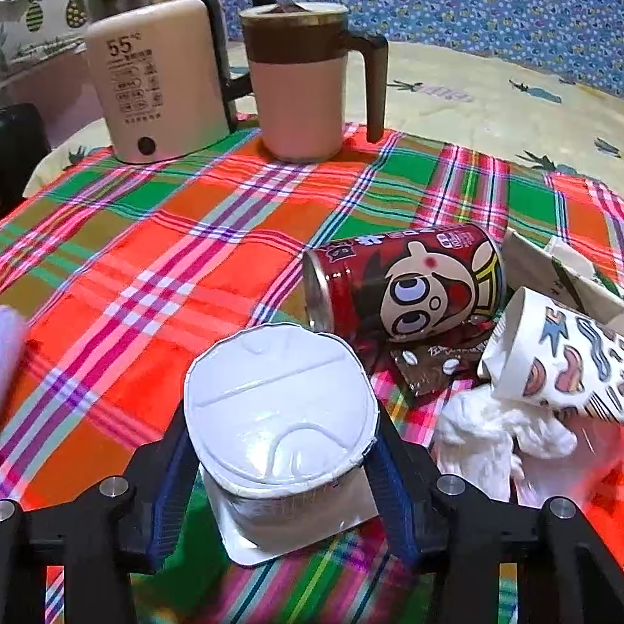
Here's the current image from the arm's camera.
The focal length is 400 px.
Told to pick the object farther left in the photo, which should the robot choose: the white yogurt cup near (280, 401) or the patterned paper cup near (587, 368)?
[a] the patterned paper cup
[b] the white yogurt cup
[b] the white yogurt cup
Is it wrong to say that the white yogurt cup near (280, 401) sits left of the patterned paper cup near (587, 368) from the camera's point of view?
[a] yes
[b] no
[b] no
